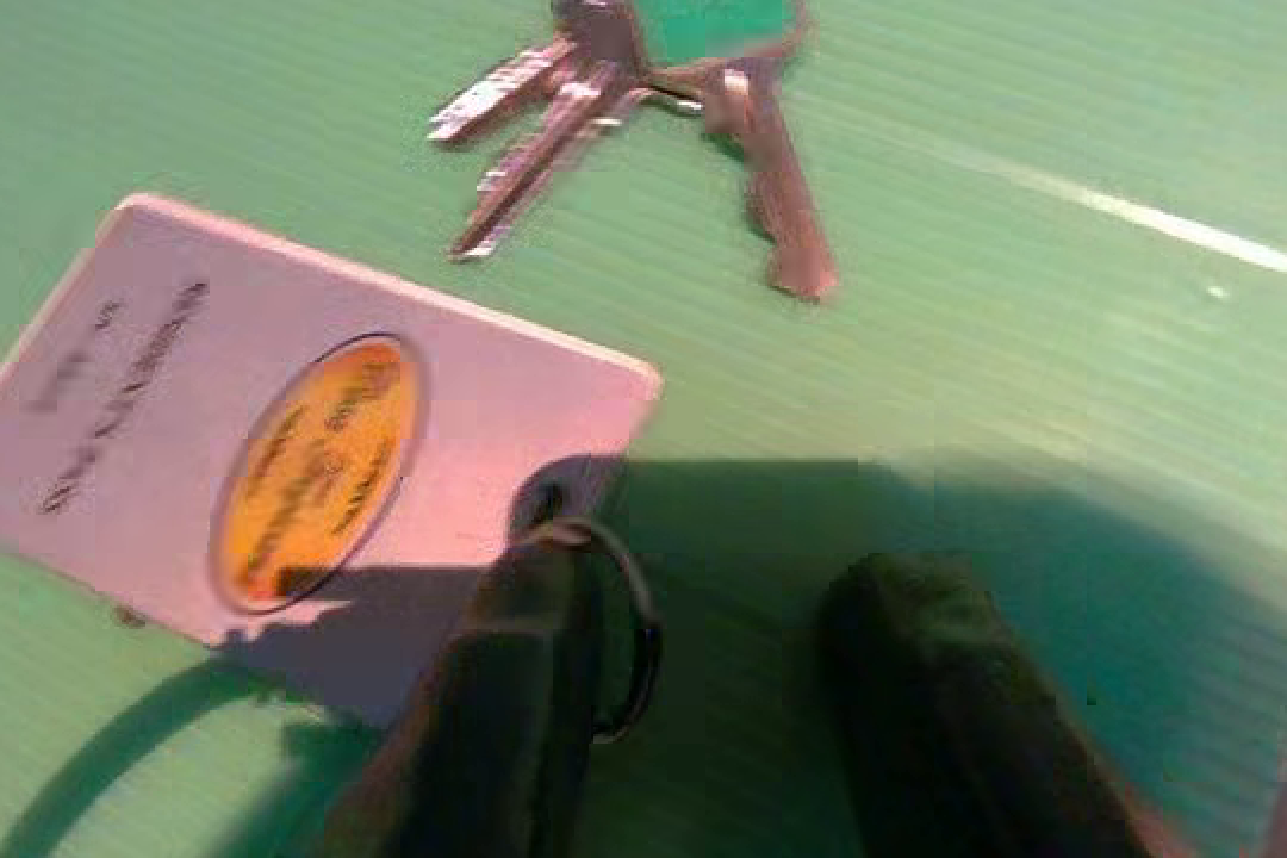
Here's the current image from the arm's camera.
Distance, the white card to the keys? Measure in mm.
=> 67 millimetres
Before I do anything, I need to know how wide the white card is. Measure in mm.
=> 50 millimetres
